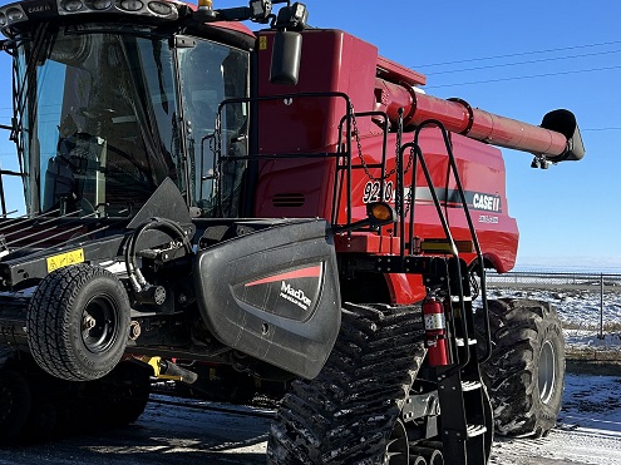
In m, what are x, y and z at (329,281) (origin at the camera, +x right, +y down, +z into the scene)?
(0.10, 0.26, 4.95)

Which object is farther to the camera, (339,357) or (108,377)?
(108,377)

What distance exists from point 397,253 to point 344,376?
129cm

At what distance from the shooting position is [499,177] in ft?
30.0

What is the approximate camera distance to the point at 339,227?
5.37m

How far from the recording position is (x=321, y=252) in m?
4.93

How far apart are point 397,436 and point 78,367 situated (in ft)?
7.56

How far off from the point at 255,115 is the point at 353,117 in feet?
2.46

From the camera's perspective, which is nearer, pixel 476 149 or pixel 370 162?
pixel 370 162

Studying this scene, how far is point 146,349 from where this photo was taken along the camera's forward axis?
4.32 metres

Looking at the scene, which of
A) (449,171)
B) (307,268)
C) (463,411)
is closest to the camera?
(307,268)

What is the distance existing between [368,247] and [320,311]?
1.08 meters

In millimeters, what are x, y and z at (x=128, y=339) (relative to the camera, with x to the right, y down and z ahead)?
(-770, 453, 3803)

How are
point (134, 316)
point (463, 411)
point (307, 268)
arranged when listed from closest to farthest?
point (134, 316), point (307, 268), point (463, 411)

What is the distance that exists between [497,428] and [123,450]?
3154 mm

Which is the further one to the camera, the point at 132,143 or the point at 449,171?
the point at 449,171

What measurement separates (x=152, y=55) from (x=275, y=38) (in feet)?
4.08

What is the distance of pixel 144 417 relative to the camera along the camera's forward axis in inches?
334

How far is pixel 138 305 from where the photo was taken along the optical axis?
3991mm

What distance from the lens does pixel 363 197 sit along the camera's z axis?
243 inches

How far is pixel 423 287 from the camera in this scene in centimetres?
668

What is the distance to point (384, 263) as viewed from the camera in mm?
5911

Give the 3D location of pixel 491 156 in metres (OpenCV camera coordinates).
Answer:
(1.68, -0.72, 8.92)
